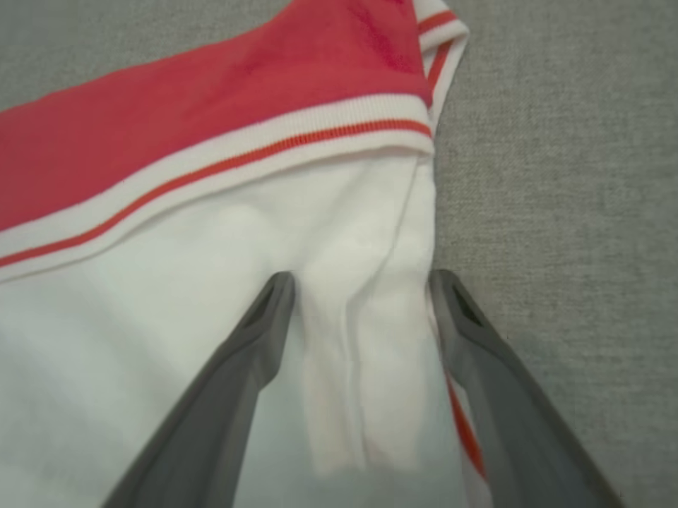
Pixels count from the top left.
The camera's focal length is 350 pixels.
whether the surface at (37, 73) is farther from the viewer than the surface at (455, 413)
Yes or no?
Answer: yes
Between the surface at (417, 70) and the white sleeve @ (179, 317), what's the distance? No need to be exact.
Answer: 11 centimeters
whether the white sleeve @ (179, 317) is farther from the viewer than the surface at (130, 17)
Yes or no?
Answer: no
